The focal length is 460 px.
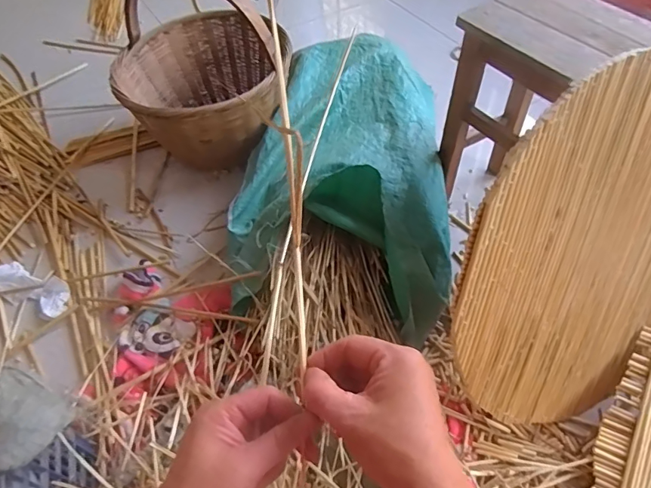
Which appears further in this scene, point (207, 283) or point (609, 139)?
point (207, 283)

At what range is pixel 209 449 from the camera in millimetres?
295

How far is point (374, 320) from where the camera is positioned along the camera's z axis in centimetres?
82.2

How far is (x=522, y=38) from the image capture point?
74.2 cm

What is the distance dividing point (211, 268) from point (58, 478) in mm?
496

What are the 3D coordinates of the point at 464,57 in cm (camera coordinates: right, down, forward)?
(25.0, -33.5, 81.9)

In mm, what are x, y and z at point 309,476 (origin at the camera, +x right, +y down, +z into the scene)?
(-25, 371, 728)

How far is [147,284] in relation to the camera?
974 millimetres

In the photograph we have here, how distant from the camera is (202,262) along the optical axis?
1.033m

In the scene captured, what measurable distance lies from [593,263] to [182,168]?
1.016 m

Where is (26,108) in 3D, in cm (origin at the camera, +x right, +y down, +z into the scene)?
(-89.2, -40.6, 143.1)

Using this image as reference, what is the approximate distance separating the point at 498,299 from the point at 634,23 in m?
0.574

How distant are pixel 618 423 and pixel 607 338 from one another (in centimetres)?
13.5

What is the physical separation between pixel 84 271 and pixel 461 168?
0.884m

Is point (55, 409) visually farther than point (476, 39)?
No

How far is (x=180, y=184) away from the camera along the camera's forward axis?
1219 millimetres

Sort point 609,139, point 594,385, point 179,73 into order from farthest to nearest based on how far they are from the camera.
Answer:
point 179,73 → point 594,385 → point 609,139

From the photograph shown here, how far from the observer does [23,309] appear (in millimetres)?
997

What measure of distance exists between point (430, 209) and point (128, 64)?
2.722 ft

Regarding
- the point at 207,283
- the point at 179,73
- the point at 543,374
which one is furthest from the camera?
the point at 179,73

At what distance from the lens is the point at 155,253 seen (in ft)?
3.549

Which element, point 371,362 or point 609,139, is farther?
point 609,139

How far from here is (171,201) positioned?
1173 mm
